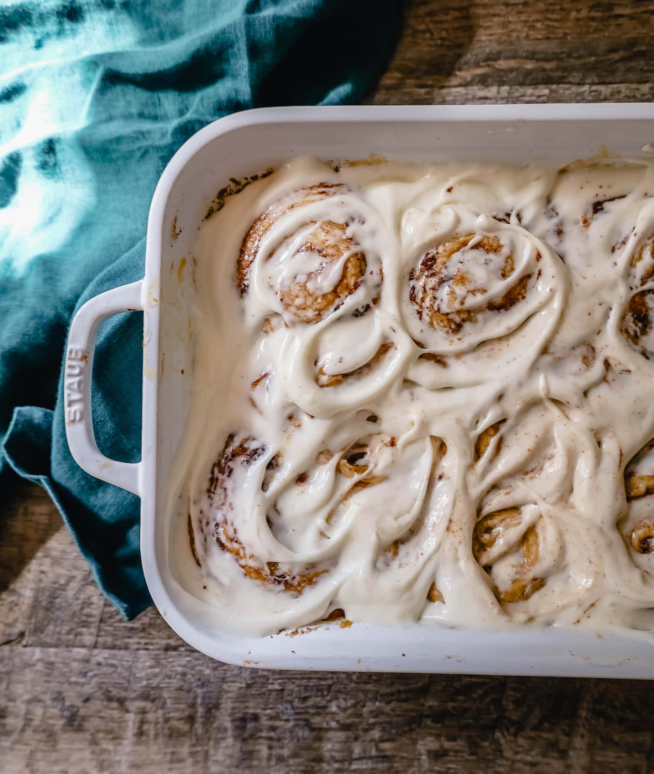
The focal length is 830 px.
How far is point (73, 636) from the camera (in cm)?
42.2
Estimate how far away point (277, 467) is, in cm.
37.1
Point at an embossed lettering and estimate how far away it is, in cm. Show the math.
Position in the image: (75, 382)
Edge pixels: (73, 421), (76, 347)
Apparent size = sqrt((76 - 73)^2 + (421 - 347)^2) = 74 px
Actual size ≈ 3.1 cm
Distance = focal length * actual size / apparent size = 830 * 3.1 / 74 = 34.8 cm
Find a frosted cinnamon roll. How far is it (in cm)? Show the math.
Position in the image: (477, 287)
Edge pixels: (409, 327), (547, 247)
Apparent size = sqrt((547 - 409)^2 + (327 - 247)^2) = 160 px
Actual size ≈ 6.9 cm
Distance = focal length * actual size / apparent size = 830 * 6.9 / 160 = 35.8 cm
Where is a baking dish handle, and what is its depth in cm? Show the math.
Position in the image: (82, 385)
Edge pixels: (96, 296), (96, 477)
Apparent size = 477 - 296 = 181 px
Actual size ≈ 7.5 cm
Distance = focal length * actual size / apparent size = 830 * 7.5 / 181 = 34.4 cm
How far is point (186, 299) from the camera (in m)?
0.363
